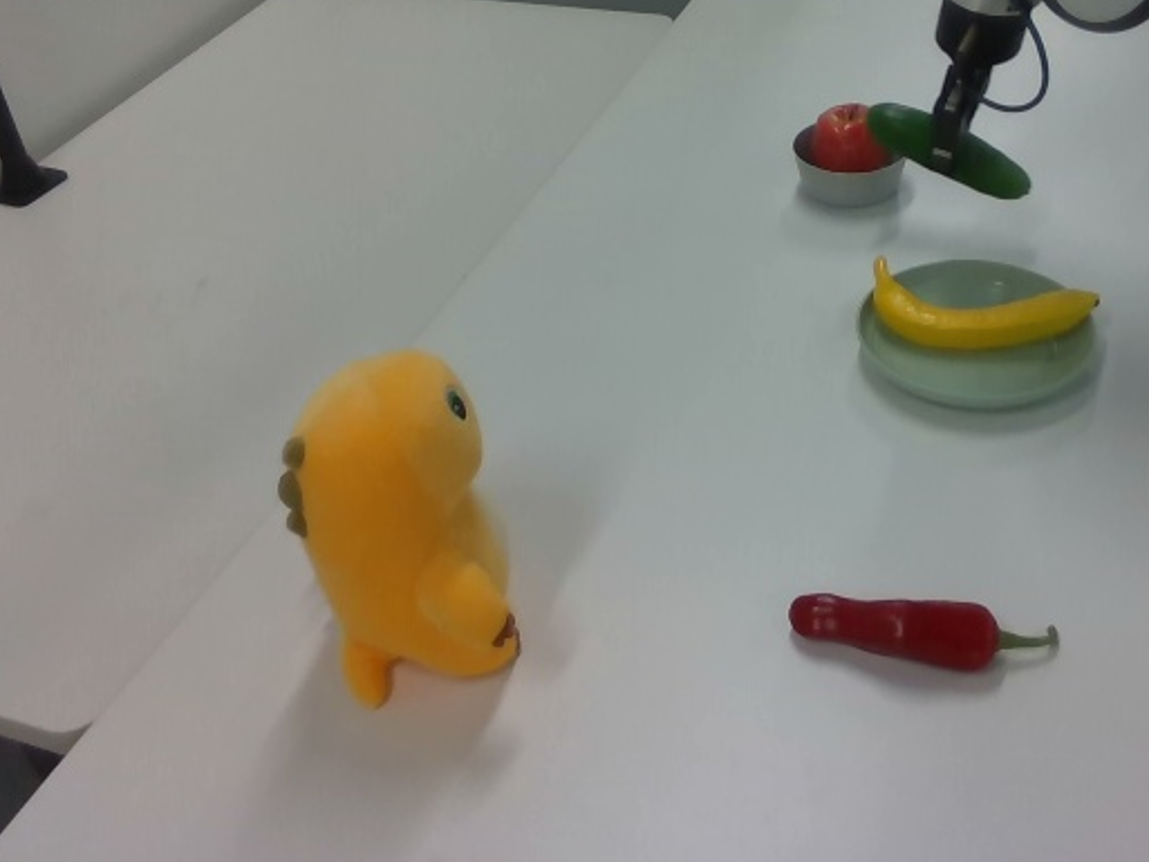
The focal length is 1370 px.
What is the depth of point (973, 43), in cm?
114.0
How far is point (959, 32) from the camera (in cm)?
114.0
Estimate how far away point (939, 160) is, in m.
1.24
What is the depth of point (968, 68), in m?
1.16
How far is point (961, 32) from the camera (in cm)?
113.9
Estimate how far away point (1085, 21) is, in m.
0.99
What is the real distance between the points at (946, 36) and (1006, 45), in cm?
5.0
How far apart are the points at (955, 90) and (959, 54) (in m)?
0.03
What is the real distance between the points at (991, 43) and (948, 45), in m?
0.04
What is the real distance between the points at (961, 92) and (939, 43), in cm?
4.6
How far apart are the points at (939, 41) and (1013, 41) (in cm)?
6.2
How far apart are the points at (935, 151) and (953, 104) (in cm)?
8.5
